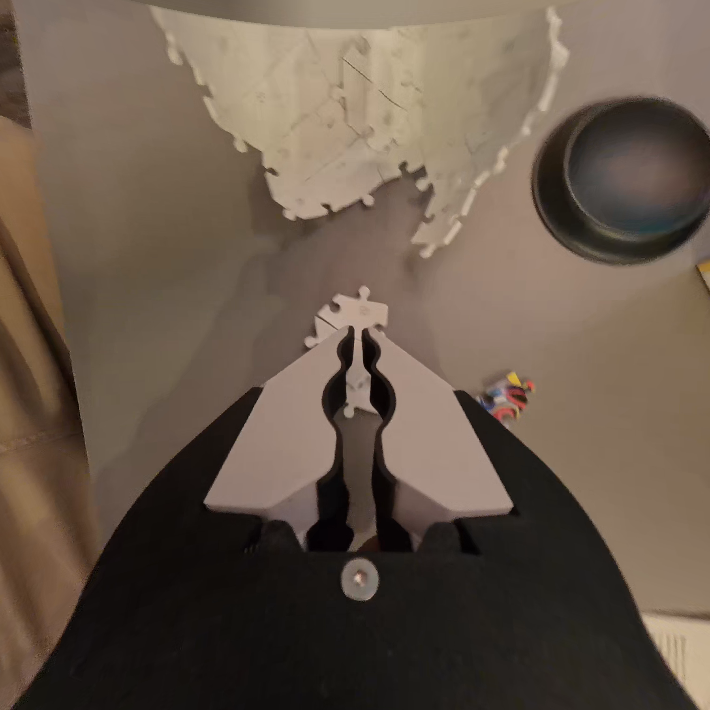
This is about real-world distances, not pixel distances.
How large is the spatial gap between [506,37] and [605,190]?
0.08m

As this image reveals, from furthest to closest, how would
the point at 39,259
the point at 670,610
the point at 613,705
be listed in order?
the point at 39,259 → the point at 670,610 → the point at 613,705

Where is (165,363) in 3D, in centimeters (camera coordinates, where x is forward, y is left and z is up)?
(18.0, 10.7, -0.5)

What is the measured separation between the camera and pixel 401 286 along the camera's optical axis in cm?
17.4

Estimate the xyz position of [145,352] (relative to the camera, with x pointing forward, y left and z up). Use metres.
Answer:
(0.181, 0.118, 0.001)

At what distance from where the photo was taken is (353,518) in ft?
0.55

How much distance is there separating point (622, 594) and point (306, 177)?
0.19m

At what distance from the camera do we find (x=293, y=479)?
0.07m

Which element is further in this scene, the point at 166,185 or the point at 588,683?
the point at 166,185

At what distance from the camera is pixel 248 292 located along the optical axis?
7.08 inches

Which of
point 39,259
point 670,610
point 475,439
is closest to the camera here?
point 475,439

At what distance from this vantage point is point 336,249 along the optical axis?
0.18 meters

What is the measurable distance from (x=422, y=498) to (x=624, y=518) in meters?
0.16

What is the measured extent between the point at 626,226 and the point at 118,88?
11.54 inches

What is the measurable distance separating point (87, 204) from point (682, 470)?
354 millimetres

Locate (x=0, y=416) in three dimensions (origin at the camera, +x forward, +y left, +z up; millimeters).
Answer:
(189, 208, -36)

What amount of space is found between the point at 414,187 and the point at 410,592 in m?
0.18

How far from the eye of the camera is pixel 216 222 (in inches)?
7.26

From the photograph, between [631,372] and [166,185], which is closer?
[631,372]

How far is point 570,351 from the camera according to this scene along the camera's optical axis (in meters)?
0.17

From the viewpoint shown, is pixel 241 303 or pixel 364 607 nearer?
pixel 364 607

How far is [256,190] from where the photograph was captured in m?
0.18

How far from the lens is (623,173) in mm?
157
